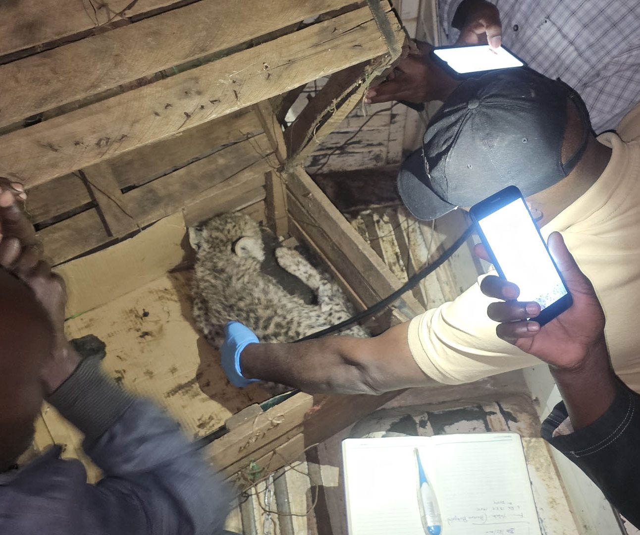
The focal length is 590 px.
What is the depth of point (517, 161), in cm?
69.2
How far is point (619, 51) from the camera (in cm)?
83.9
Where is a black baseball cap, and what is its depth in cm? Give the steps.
Position in the image: (491, 142)
Opposite edges: (401, 194), (576, 94)
Apparent size = sqrt((576 - 401)**2 + (194 - 94)**2) = 202 px
Actual size ~ 24.6 cm
Depth = focal length * actual size / apparent size = 590 * 24.6 / 202 = 71.9 cm
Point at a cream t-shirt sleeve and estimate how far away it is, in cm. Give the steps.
Position in the image: (462, 342)
Opposite edges: (409, 328), (539, 361)
Apparent size = sqrt((539 - 409)**2 + (361 - 328)**2) = 134 px
Actual size ~ 16.3 cm
Depth = focal length * actual size / apparent size = 590 * 16.3 / 134 = 71.8 cm
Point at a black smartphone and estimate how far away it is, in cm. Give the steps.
Position in the image: (521, 251)
Opposite edges: (489, 197), (557, 315)
Apparent size = sqrt((557 - 489)**2 + (315 - 197)**2) = 136 px
Actual size ~ 15.5 cm
Depth = focal length * actual size / apparent size = 590 * 15.5 / 136 = 67.2 cm
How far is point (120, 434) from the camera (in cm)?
63.9
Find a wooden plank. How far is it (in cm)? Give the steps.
Position in the image: (287, 427)
Opposite edges: (210, 460), (399, 391)
Apparent size = sqrt((399 - 210)**2 + (460 - 391)**2) = 201 px
Actual size ~ 30.2 cm
Depth = focal length * actual size / apparent size = 590 * 30.2 / 201 = 88.6 cm
